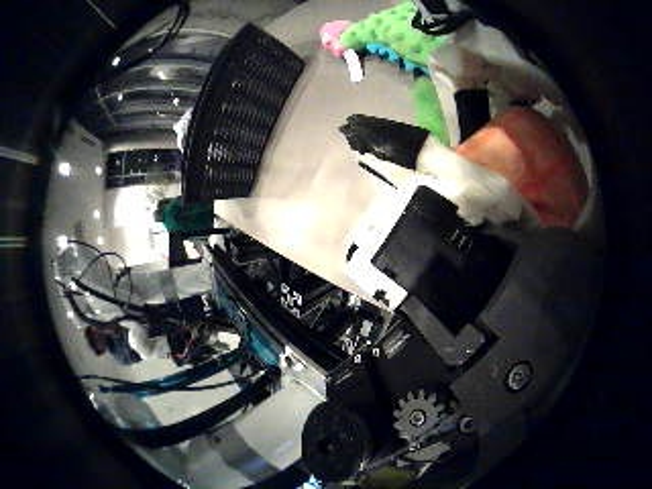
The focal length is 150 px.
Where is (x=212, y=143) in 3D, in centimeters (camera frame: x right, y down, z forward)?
(-17.8, -15.6, 18.3)

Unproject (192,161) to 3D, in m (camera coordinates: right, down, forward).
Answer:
(-0.208, -0.125, 0.175)

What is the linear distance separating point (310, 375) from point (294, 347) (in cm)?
4.4

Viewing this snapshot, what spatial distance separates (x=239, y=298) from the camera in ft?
0.953

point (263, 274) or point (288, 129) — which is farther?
point (263, 274)

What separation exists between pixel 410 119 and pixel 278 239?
25.6cm

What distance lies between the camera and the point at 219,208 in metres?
0.480

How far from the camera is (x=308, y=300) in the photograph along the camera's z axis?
0.806 ft

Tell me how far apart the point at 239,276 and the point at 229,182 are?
21.3cm

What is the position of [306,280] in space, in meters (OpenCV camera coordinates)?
(-0.031, 0.072, 0.270)

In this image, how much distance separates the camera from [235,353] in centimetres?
49.1

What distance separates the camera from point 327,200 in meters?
0.190

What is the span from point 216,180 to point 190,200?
6.2 centimetres

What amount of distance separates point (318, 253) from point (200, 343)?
1.885 ft

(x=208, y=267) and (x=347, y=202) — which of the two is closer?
(x=347, y=202)

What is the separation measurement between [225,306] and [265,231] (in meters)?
0.291

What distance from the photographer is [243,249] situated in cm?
39.1

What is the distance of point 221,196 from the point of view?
0.261 metres

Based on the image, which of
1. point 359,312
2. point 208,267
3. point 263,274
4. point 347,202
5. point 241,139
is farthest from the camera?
point 263,274

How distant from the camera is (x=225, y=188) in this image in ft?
0.838

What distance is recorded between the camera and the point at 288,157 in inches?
8.86

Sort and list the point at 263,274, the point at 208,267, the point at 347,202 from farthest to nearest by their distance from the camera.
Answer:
1. the point at 263,274
2. the point at 208,267
3. the point at 347,202
